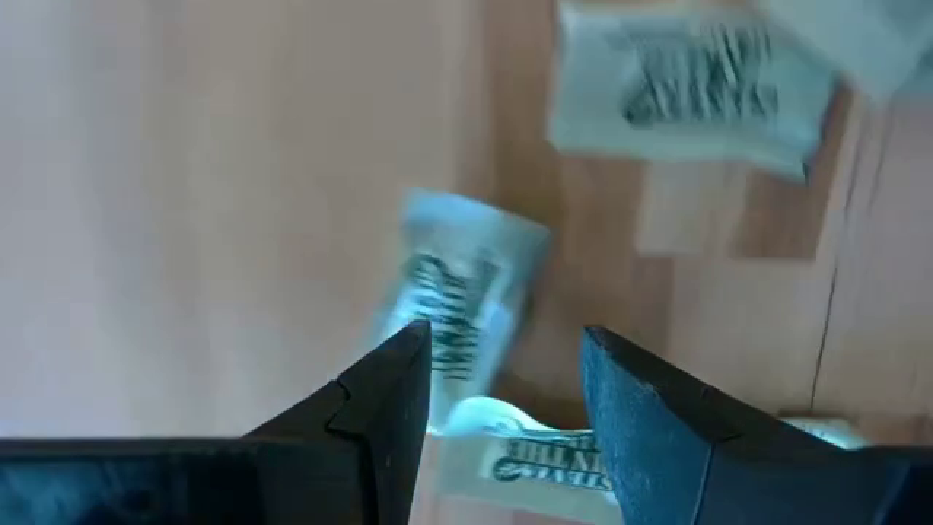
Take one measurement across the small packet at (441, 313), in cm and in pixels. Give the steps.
Actual size ≈ 3.3 cm
Opposite edges: (392, 295), (511, 338)
Size in the image = √((511 - 392)² + (338 - 295)²) = 127 px
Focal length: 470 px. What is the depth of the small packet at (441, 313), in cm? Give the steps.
Depth = focal length · actual size / size in the image = 470 · 3.3 / 127 = 12.2 cm
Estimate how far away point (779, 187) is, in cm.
11.3
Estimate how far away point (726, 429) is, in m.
0.062
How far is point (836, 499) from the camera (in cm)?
4.3
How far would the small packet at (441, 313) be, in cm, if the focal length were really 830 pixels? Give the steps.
Depth = focal length · actual size / size in the image = 830 · 3.3 / 127 = 21.6 cm
